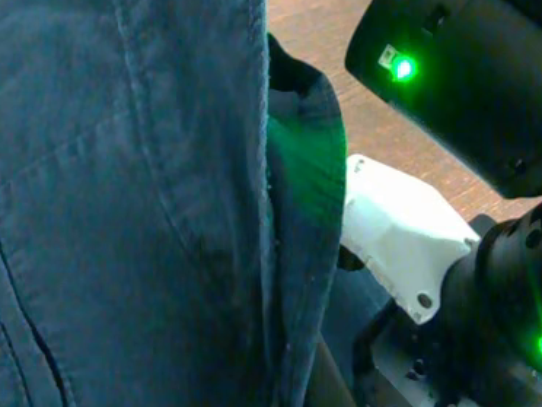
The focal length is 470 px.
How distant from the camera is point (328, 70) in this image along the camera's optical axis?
37.6cm

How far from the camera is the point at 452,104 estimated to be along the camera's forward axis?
111mm

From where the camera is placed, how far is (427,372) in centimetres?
15.8

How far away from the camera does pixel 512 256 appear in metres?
0.136

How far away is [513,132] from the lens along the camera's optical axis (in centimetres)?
10.5

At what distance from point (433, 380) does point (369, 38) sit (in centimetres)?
11.2

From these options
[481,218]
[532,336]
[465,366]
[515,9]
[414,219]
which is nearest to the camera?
[515,9]

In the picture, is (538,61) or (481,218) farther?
(481,218)

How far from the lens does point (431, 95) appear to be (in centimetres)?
11.3

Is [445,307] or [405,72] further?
[445,307]

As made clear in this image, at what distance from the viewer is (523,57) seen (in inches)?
3.82

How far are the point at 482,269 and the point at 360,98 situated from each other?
23.8 cm

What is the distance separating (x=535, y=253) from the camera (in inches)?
4.99

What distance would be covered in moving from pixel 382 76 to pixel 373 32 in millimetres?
11

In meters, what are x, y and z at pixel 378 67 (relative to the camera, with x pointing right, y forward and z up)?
(0.027, 0.117, 0.034)

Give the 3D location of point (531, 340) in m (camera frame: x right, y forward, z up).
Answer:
(0.076, 0.134, -0.040)

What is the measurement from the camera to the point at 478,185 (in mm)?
333

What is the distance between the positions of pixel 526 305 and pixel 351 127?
0.765 feet

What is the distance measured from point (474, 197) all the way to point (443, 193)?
2.3 cm

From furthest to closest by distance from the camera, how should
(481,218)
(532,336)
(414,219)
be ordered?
(481,218), (414,219), (532,336)

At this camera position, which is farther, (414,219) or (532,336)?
(414,219)

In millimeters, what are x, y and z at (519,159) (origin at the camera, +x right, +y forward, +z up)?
(58, 108, 10)
